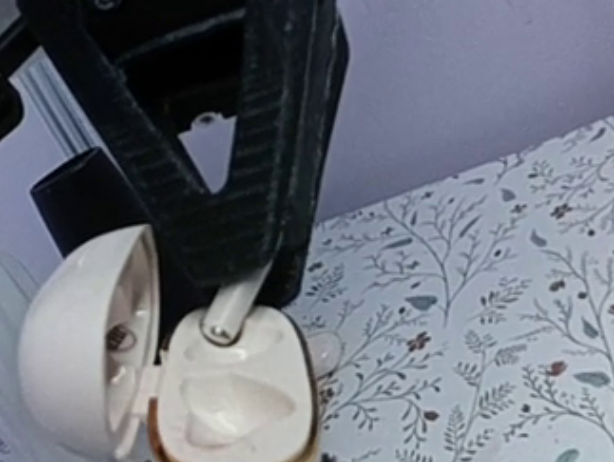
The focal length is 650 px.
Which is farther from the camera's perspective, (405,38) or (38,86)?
(38,86)

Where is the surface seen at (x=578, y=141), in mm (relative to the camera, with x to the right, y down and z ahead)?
(261, -80, 582)

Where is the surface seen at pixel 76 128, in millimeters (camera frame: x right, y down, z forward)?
(-306, -134, 817)

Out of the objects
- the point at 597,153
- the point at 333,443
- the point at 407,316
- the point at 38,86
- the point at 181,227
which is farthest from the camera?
the point at 38,86

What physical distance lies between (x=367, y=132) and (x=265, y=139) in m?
0.608

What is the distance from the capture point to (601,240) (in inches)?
17.25

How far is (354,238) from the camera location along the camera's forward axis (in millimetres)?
658

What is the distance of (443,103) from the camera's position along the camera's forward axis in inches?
26.61

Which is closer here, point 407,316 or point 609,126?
point 407,316

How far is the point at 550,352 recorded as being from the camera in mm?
375

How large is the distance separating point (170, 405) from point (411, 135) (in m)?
0.645

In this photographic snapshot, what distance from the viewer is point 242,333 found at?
101 millimetres

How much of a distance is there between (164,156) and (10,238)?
2.198 feet

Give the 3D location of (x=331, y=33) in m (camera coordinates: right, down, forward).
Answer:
(0.006, -0.044, 0.140)

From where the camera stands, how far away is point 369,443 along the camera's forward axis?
0.385 meters

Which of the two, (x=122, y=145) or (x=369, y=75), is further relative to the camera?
(x=369, y=75)

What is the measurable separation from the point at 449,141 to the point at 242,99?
607 mm

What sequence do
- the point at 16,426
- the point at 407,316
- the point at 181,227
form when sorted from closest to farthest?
the point at 181,227 < the point at 16,426 < the point at 407,316

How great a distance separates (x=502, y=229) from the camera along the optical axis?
1.726 feet

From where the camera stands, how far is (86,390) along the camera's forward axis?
78mm

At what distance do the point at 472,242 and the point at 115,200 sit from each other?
29.4 centimetres

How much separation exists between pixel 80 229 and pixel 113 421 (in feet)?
1.441

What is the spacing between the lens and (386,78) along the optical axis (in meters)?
0.676
